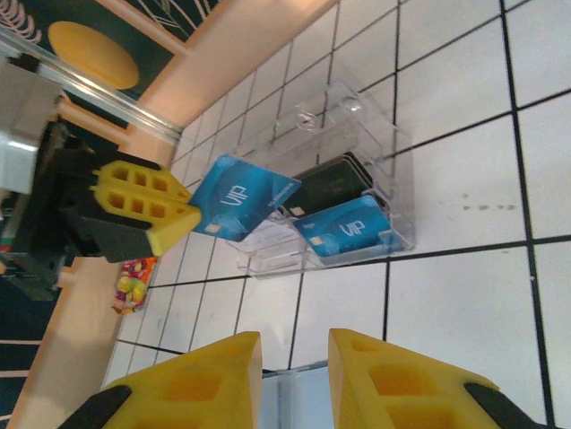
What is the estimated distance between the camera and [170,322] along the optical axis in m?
0.54

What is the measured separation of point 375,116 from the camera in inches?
14.20

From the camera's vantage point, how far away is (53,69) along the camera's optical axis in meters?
0.77

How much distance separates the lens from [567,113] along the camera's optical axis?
0.735ft

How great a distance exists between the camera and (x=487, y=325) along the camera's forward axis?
21.3 centimetres

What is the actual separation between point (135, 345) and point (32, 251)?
1.631 ft

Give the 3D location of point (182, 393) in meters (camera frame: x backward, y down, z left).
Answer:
(-0.071, 0.036, 0.021)

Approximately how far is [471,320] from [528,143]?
124 mm

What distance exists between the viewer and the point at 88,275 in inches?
29.47

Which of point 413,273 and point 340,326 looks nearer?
point 413,273

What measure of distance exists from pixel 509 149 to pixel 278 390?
0.872ft

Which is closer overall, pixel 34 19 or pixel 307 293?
pixel 307 293

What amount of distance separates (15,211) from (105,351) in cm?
66.9

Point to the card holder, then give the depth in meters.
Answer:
(290,398), 0.295 meters

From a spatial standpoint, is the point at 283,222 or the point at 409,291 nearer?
the point at 409,291

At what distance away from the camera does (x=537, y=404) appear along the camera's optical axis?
182 mm

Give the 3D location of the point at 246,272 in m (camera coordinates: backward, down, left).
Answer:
(-0.431, 0.070, 0.048)

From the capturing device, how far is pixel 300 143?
1.463 feet

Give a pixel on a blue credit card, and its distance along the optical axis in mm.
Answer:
(241, 198), 223 mm
